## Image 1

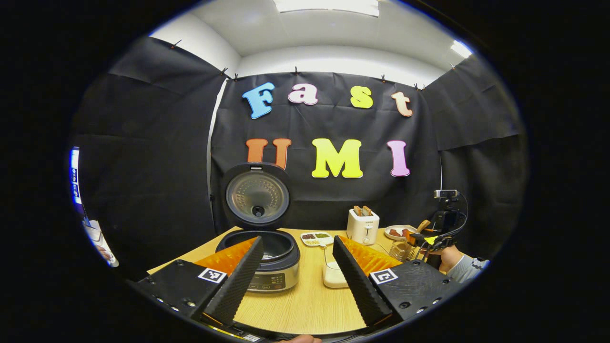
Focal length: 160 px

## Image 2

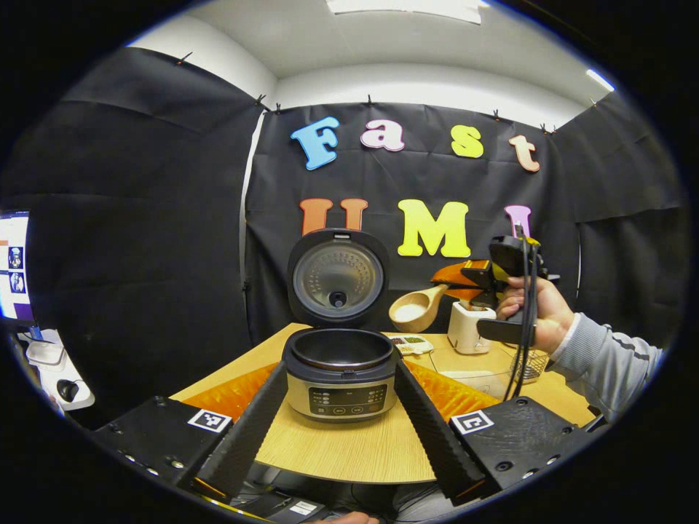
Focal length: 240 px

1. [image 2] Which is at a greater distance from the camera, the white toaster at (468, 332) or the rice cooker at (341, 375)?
the white toaster
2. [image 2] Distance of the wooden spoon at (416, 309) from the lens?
35.6cm
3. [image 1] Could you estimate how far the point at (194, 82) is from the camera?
70.1cm
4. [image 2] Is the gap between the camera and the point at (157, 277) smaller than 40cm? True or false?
false
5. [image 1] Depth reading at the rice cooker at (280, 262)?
29.3cm
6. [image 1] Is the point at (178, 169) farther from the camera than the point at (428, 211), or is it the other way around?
the point at (428, 211)
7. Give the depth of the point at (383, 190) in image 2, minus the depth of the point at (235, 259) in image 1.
97.0cm
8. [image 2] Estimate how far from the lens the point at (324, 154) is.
108.4cm
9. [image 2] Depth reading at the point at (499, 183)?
96.1cm
